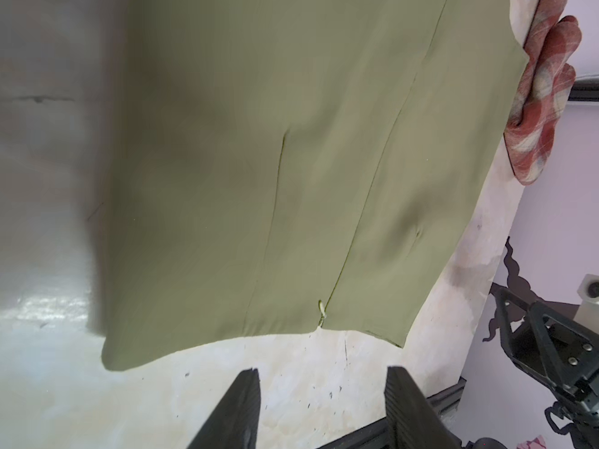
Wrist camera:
(1) Is it the case that the point at (44,157) is closer to the camera than the point at (174,404)? Answer in JSON.
Solution: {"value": true}
(2) Does the point at (389,250) appear deeper in the image than the point at (74,280)? Answer in JSON.
Solution: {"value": true}
(3) How far is the point at (279,193) from where the picture was taken? (in inches) Answer in JSON.
Solution: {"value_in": 6.7}
(4) Is it the point at (419,169) or the point at (233,8) that's closer to the camera? Answer in JSON.
Solution: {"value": "point at (233,8)"}
(5) If you measured straight from the point at (174,404) to the point at (279,193) with a ruler, what would you get? (in inches) Answer in JSON.
Solution: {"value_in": 4.7}
